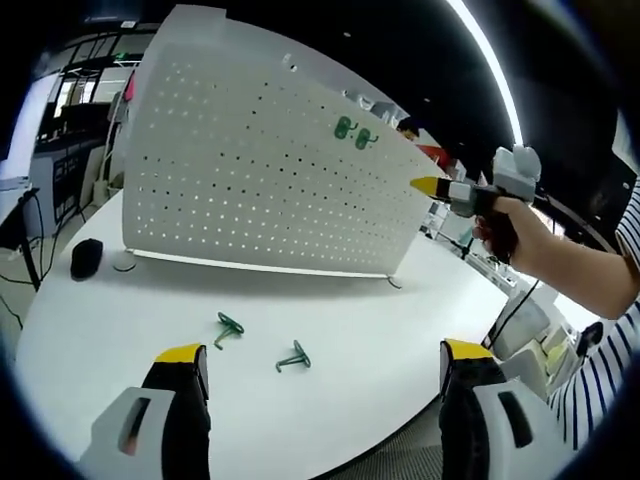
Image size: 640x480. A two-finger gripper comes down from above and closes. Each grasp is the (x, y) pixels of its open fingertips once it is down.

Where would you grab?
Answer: [[208, 314], [253, 339]]

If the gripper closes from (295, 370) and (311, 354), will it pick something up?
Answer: Yes

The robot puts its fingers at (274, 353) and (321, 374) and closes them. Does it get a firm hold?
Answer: No

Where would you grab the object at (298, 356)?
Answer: [[279, 352], [317, 361]]

